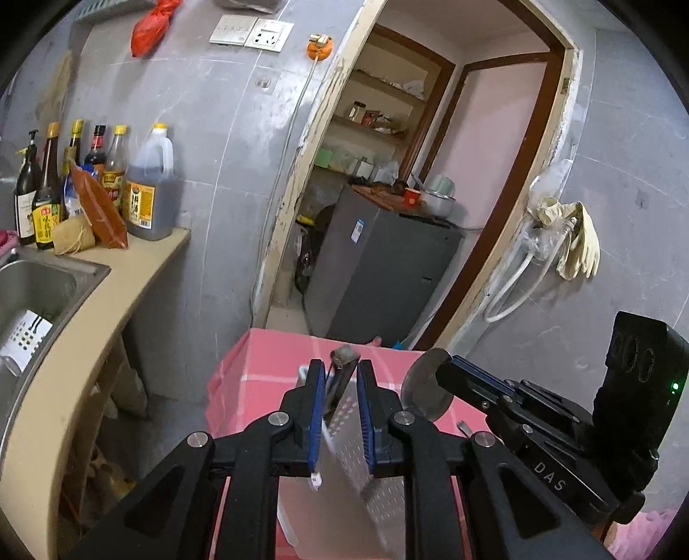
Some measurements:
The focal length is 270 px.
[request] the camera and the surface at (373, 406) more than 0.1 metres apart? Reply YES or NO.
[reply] NO
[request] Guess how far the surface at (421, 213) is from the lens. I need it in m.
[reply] 1.115 metres
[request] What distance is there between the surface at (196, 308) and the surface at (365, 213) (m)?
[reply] 0.776 metres
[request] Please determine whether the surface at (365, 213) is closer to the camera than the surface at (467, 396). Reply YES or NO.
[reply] NO
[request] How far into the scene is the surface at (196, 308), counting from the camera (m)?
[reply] 0.687 metres
